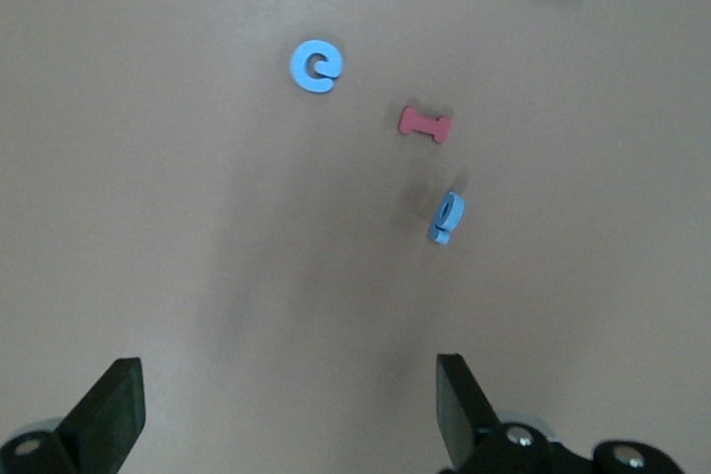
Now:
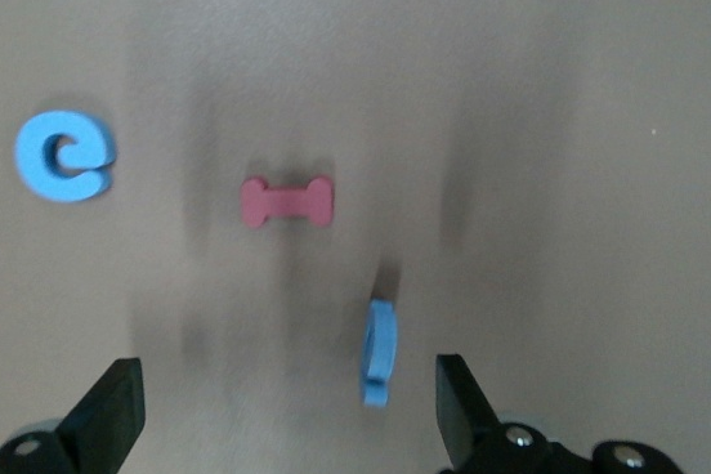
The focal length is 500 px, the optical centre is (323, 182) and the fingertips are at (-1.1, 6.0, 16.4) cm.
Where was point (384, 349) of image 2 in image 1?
[455, 214]
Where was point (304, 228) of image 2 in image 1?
[426, 142]
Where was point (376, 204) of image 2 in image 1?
[468, 140]
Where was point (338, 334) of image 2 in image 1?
[422, 205]
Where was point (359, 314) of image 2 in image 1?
[438, 198]
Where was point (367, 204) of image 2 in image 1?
[463, 139]
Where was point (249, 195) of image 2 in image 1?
[406, 115]
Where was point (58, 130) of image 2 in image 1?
[319, 51]
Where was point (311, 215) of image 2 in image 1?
[434, 135]
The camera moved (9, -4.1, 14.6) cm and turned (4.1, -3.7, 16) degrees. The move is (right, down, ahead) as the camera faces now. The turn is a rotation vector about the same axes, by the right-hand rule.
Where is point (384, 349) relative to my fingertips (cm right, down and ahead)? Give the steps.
Same point in image 1: (455, 214)
Lens distortion: small
With the camera's turn undone = (455, 214) rotated by (-4.1, 3.7, -16) degrees = (499, 207)
Disparity in y = 207 - 349 = -142 px
Pixels from centre = 207 - 182 = 25 px
Depth = (focal length * move down - pixels from centre * move ahead) / disparity = (500 * (-4.1) - 25 * 14.6) / (-142) = (-2050 - 365) / (-142) = -2415 / (-142) = 17.0 cm
Right of the camera = (x - centre x) * depth / focal length = (384 - 323) * 17.0 / 500 = 2.1 cm
Down from the camera = (y - centre y) * depth / focal length = (349 - 182) * 17.0 / 500 = 5.7 cm
From the fingertips = (right, down, depth) - fingertips = (2.1, 5.7, 17.0) - (-1.1, 6.0, 16.4) = (3.2, -0.3, 0.6) cm
Between the fingers? maybe
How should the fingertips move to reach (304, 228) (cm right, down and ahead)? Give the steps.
Same point in image 1: (426, 142)
Lens distortion: small
With the camera's turn undone = (426, 142) rotated by (-4.1, 3.7, -16) degrees = (449, 146)
Disparity in x = 449 - 304 = 145 px
Pixels from centre = 449 - 323 = 126 px
Depth = (focal length * move right - pixels from centre * move ahead) / disparity = (500 * 9 - 126 * 14.6) / 145 = (4500 - 1839.6) / 145 = 2660.4 / 145 = 18.3 cm
Right of the camera = (x - centre x) * depth / focal length = (304 - 323) * 18.3 / 500 = -0.7 cm
Down from the camera = (y - centre y) * depth / focal length = (228 - 182) * 18.3 / 500 = 1.7 cm
From the fingertips = (right, down, depth) - fingertips = (-0.7, 1.7, 18.3) - (-1.1, 6.0, 16.4) = (0.4, -4.3, 1.9) cm
Between the fingers? no
